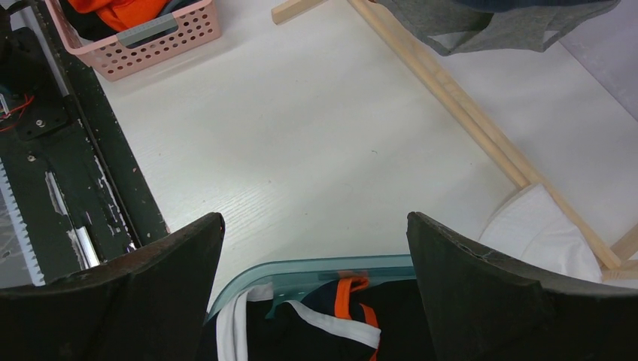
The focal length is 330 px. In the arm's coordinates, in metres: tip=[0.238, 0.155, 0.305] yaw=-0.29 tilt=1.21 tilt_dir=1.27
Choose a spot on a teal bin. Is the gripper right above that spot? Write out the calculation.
Teal bin: at (296, 276)
Spot straight below the gripper: (307, 260)
Offset right in the picture ~ -0.012 m
Offset up in the picture ~ -0.015 m
Picture right, in the arm's axes = (cos(yaw), sin(yaw)) = (cos(-0.29), sin(-0.29)) = (0.958, -0.286)
Picture up, in the arm's axes = (-sin(yaw), cos(yaw)) = (0.286, 0.958)
Move = offset right * picture right + offset up * picture up = -0.012 * (0.958, -0.286) + (-0.015) * (0.286, 0.958) = (-0.016, -0.011) m
New position = tip + move = (0.238, 0.155) + (-0.016, -0.011) = (0.222, 0.144) m
Distance to move = sqrt((-0.016)**2 + (-0.011)**2) = 0.019 m
Lined up (within 0.02 m)? 0.019 < 0.02, so yes
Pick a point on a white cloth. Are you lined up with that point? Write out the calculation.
White cloth: at (530, 232)
Spot straight below the gripper: (307, 260)
Offset right in the picture ~ 0.292 m
Offset up in the picture ~ 0.041 m
Picture right, in the arm's axes = (cos(yaw), sin(yaw)) = (cos(-0.29), sin(-0.29)) = (0.958, -0.286)
Picture up, in the arm's axes = (-sin(yaw), cos(yaw)) = (0.286, 0.958)
Move = offset right * picture right + offset up * picture up = 0.292 * (0.958, -0.286) + 0.041 * (0.286, 0.958) = (0.291, -0.044) m
New position = tip + move = (0.238, 0.155) + (0.291, -0.044) = (0.529, 0.111) m
Distance to move = sqrt(0.291**2 + (-0.044)**2) = 0.294 m
Lined up (within 0.02 m)? 0.294 >= 0.02, so no
